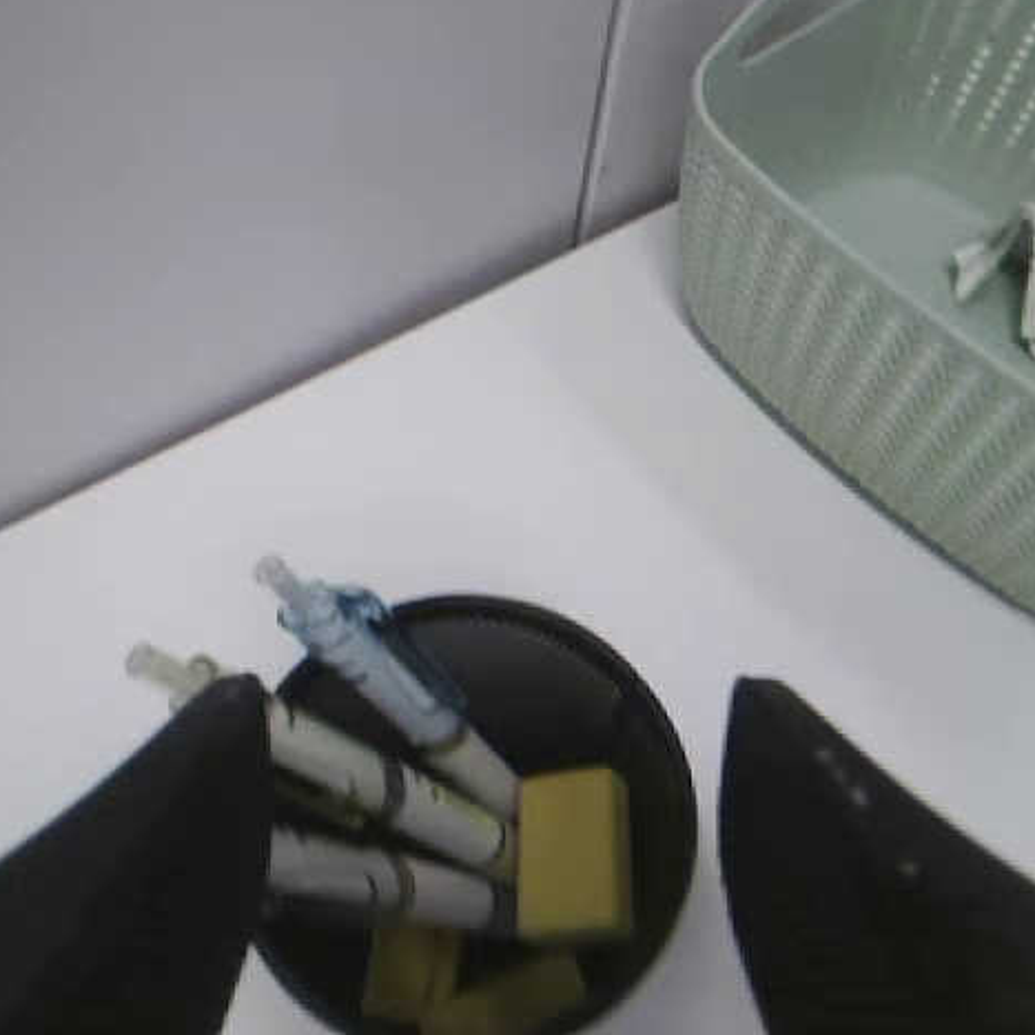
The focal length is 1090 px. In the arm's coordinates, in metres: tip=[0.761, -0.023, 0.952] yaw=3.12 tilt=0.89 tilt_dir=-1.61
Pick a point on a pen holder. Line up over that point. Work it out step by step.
Pen holder: pixel (555, 701)
Going straight down, the gripper lands at: (468, 913)
Error right in the image: about 0.017 m
Error up in the image: about 0.040 m
Image right, in the arm's axes = (cos(yaw), sin(yaw)) = (cos(3.12), sin(3.12)) = (-1.000, 0.022)
Image up, in the arm's axes = (-sin(yaw), cos(yaw)) = (-0.022, -1.000)
Move = error right * image right + error up * image up = 0.017 * (-1.000, 0.022) + 0.040 * (-0.022, -1.000) = (-0.018, -0.040) m
New position = tip + move = (0.761, -0.023) + (-0.018, -0.040) = (0.743, -0.063) m
Distance to move = sqrt((-0.018)^2 + (-0.040)^2) = 0.044 m
Lined up before moving (within 0.02 m)? 0.044 >= 0.02, so no
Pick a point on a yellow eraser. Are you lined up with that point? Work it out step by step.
Yellow eraser: pixel (575, 845)
Going straight down, the gripper lands at: (468, 913)
Error right in the image: about 0.021 m
Error up in the image: about 0.011 m
Image right, in the arm's axes = (cos(yaw), sin(yaw)) = (cos(3.12), sin(3.12)) = (-1.000, 0.022)
Image up, in the arm's axes = (-sin(yaw), cos(yaw)) = (-0.022, -1.000)
Move = error right * image right + error up * image up = 0.021 * (-1.000, 0.022) + 0.011 * (-0.022, -1.000) = (-0.021, -0.011) m
New position = tip + move = (0.761, -0.023) + (-0.021, -0.011) = (0.740, -0.034) m
Distance to move = sqrt((-0.021)^2 + (-0.011)^2) = 0.024 m
Lined up (within 0.02 m)? 0.024 >= 0.02, so no
